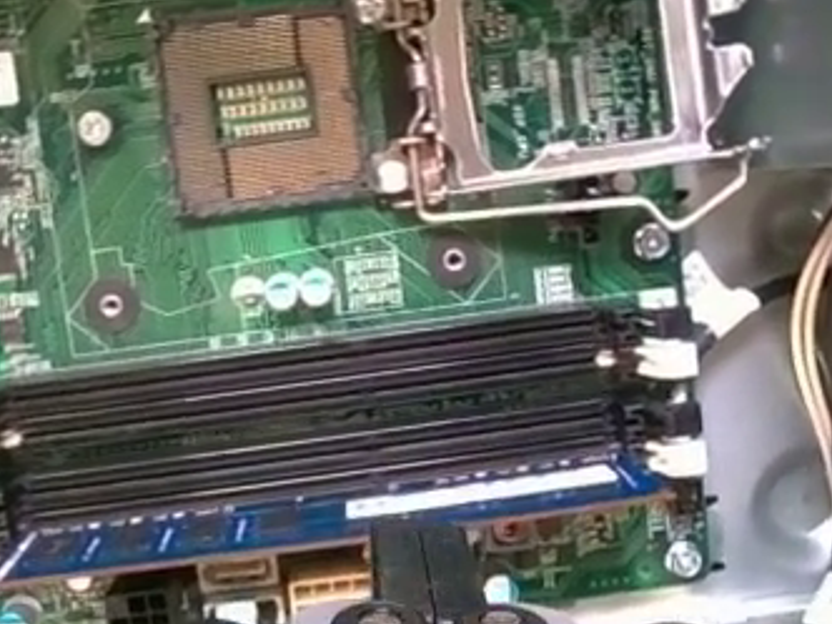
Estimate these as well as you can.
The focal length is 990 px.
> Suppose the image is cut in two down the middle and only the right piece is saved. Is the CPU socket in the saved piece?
no
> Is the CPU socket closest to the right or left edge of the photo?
left
